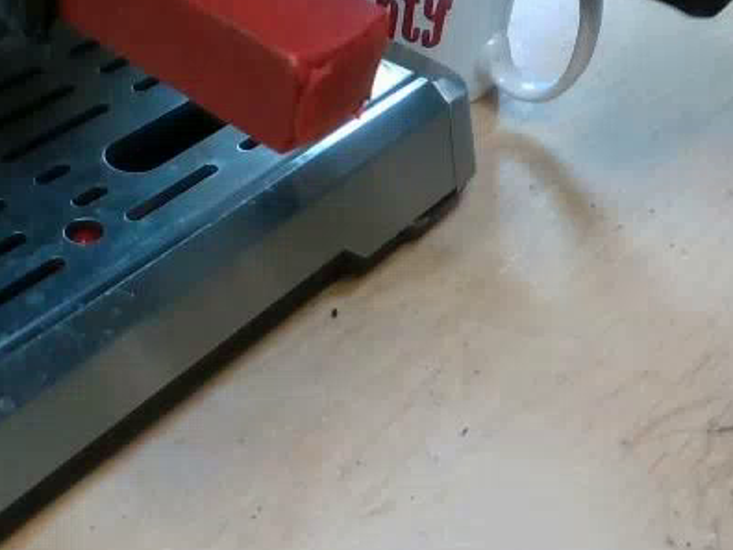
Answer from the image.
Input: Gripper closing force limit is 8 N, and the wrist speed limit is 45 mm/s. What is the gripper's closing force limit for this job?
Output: The gripper's closing force limit is 8 N.
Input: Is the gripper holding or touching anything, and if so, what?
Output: Nothing that can be clearly seen.
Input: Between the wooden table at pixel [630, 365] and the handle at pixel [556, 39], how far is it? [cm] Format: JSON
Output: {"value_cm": 21.0}
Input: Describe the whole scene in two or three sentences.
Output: A silver slotted tray with a raised front edge sits on a pale tabletop, with a red block-shaped object above it. A white mug with red lettering is partly visible behind the tray's corner. The tabletop has a few small dark specks and some scratch-like marks.
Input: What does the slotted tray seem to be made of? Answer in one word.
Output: Metal
